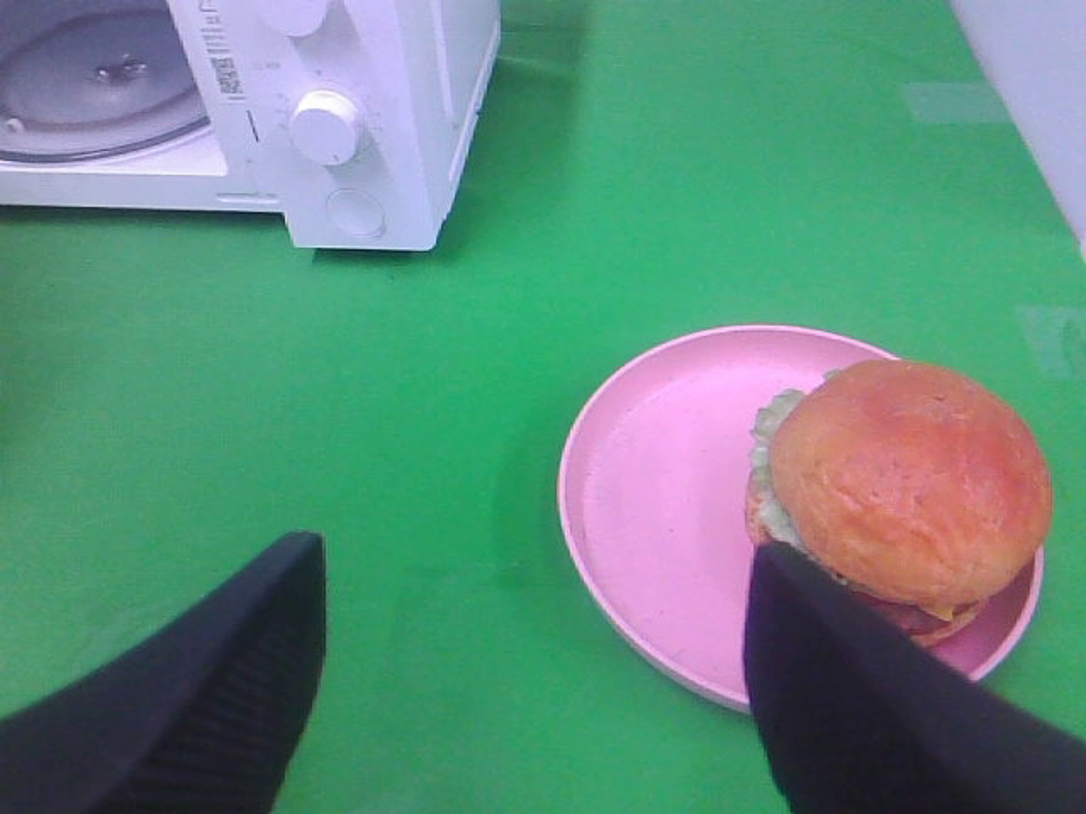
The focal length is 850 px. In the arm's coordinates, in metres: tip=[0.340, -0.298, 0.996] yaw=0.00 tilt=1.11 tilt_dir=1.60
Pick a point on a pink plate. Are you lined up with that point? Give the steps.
Pink plate: at (654, 492)
Where the gripper would land, going straight down: below the image
Gap right in the image ≈ 0.048 m
Gap up in the image ≈ 0.179 m
Image right, in the arm's axes = (cos(yaw), sin(yaw)) = (cos(0.00), sin(0.00)) = (1.000, 0.000)
Image up, in the arm's axes = (-sin(yaw), cos(yaw)) = (0.000, 1.000)
Move = gap right × image right + gap up × image up = 0.048 × (1.000, 0.000) + 0.179 × (0.000, 1.000) = (0.048, 0.179) m
New position = tip + move = (0.340, -0.298) + (0.048, 0.179) = (0.388, -0.119) m
Distance to move = √(0.048² + 0.179²) = 0.185 m
Lined up (within 0.02 m)? 0.185 ≥ 0.02, so no
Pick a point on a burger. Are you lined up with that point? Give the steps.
Burger: at (908, 484)
Where the gripper would land, going straight down: below the image
Gap right in the image ≈ 0.127 m
Gap up in the image ≈ 0.118 m
Image right, in the arm's axes = (cos(yaw), sin(yaw)) = (cos(0.00), sin(0.00)) = (1.000, 0.000)
Image up, in the arm's axes = (-sin(yaw), cos(yaw)) = (0.000, 1.000)
Move = gap right × image right + gap up × image up = 0.127 × (1.000, 0.000) + 0.118 × (0.000, 1.000) = (0.127, 0.118) m
New position = tip + move = (0.340, -0.298) + (0.127, 0.118) = (0.467, -0.180) m
Distance to move = √(0.127² + 0.118²) = 0.173 m
Lined up (within 0.02 m)? 0.173 ≥ 0.02, so no
